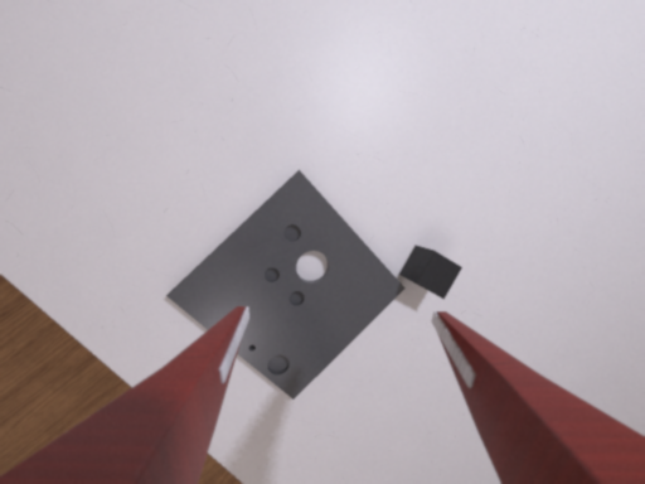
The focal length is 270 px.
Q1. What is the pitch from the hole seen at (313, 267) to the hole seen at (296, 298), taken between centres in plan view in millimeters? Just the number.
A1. 29

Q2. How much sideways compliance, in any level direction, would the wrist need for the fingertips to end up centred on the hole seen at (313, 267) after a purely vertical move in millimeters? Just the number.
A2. 8

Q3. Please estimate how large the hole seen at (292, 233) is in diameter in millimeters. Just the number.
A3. 13

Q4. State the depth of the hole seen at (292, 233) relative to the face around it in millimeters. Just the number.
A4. 5

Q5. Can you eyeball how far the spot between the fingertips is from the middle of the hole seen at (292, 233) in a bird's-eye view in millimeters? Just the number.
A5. 26

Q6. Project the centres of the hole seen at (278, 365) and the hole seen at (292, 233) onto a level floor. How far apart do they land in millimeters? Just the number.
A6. 113

